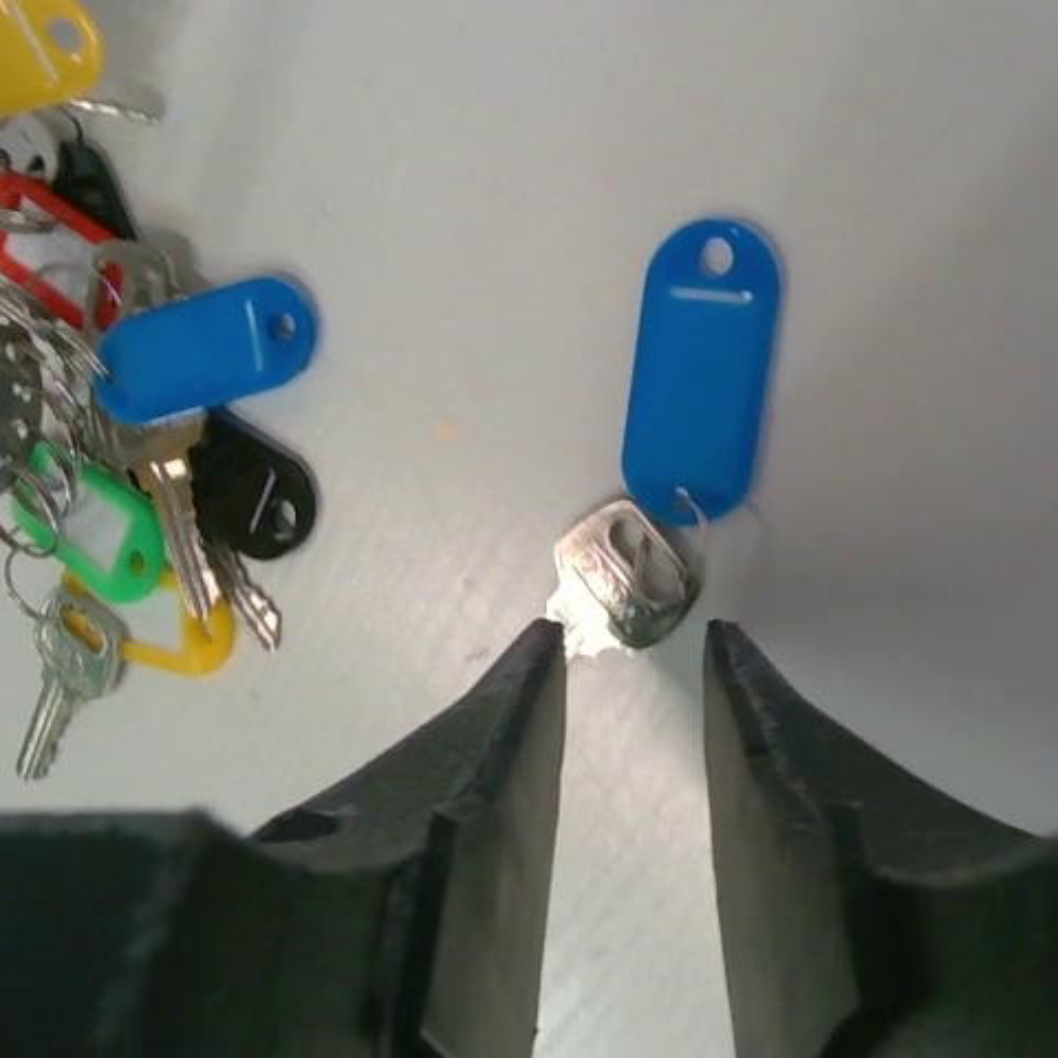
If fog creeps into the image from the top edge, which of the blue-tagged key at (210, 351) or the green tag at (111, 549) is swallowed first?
the blue-tagged key
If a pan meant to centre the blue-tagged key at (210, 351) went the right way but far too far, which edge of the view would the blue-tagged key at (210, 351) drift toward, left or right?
right
